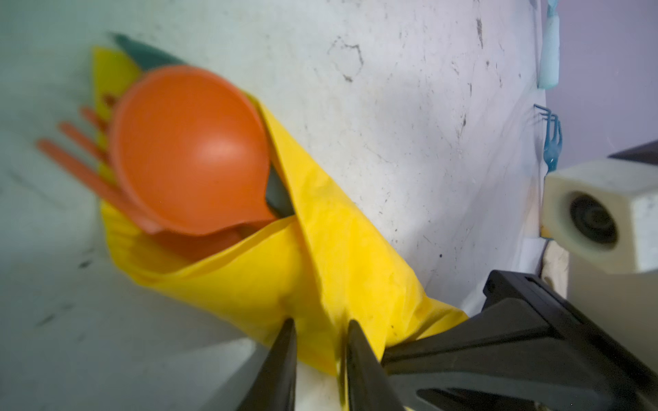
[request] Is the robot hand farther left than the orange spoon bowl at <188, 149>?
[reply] No
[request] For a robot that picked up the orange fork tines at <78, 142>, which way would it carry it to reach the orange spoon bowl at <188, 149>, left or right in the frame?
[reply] right
